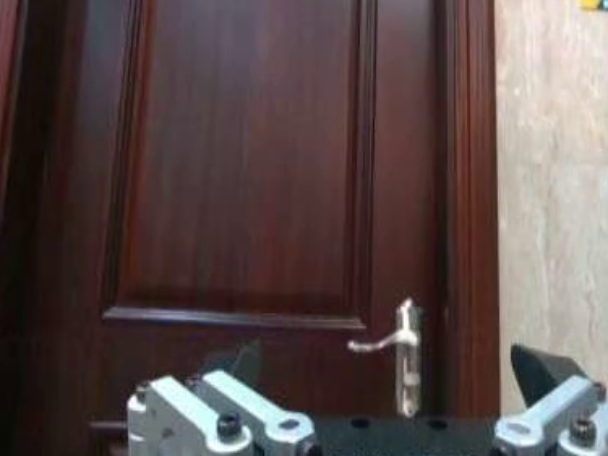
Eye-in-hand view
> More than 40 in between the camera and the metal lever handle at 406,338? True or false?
False
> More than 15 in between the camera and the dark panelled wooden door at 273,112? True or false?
True
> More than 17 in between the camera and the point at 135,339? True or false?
True
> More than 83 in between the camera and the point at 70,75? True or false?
False
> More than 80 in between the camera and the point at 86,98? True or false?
False
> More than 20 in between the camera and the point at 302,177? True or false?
True
